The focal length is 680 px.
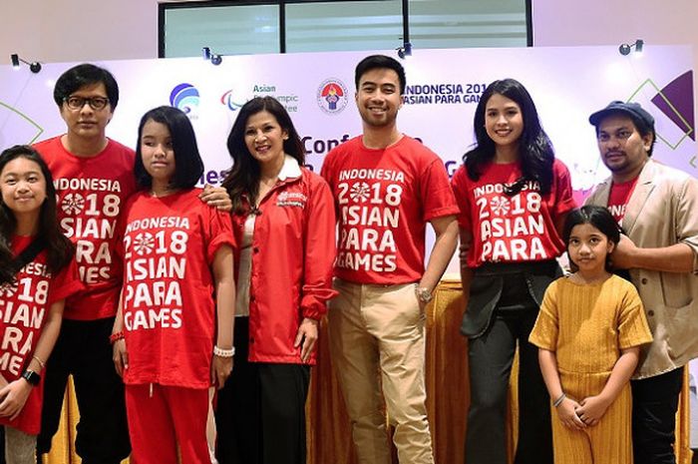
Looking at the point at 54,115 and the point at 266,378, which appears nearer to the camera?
the point at 266,378

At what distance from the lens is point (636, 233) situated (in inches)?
95.4

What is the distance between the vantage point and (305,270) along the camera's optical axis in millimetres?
2436

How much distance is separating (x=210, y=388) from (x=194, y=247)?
2.05 ft

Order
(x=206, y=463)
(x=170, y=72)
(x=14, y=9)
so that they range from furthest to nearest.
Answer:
(x=14, y=9) → (x=170, y=72) → (x=206, y=463)

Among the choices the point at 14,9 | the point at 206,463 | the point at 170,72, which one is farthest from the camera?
the point at 14,9

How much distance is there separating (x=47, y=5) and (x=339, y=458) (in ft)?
15.8

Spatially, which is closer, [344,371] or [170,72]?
[344,371]

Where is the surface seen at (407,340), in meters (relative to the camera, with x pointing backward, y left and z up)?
(-2.56, -0.22, -0.41)

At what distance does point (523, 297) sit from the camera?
99.2 inches

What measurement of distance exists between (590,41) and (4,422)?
506 cm

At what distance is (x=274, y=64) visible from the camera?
4.75 metres

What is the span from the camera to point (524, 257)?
2504 millimetres

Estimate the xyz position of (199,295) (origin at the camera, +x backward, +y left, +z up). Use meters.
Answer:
(-2.31, 0.51, -0.22)

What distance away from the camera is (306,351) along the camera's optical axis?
7.76ft

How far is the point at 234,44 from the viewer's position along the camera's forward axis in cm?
608

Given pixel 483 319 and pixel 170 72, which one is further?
pixel 170 72

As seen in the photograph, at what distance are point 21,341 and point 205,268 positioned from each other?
26.6 inches

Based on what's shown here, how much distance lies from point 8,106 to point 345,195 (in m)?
3.41

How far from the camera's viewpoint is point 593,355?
7.55ft

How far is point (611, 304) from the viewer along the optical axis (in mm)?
2295

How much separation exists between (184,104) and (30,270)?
2.63m

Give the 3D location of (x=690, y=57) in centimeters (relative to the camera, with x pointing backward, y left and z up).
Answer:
(-463, -233, 119)
